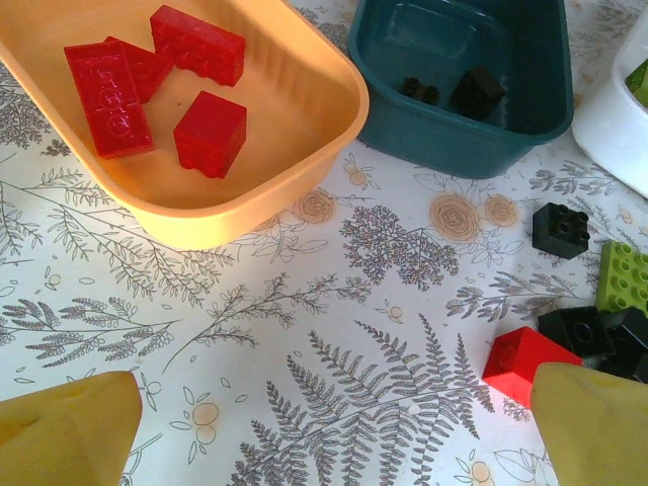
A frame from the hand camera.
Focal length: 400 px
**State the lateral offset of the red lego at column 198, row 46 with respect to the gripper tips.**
Left: 0.094 m

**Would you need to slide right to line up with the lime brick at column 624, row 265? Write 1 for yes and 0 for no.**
1

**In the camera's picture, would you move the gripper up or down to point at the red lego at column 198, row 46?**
Up

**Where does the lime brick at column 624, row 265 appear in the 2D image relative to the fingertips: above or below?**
Above

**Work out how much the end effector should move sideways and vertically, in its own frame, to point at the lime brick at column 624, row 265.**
Right: 0.218 m, then down: 0.070 m

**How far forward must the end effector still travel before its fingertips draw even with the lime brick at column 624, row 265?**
0.186 m

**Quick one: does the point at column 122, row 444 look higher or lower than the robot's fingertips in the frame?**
Lower

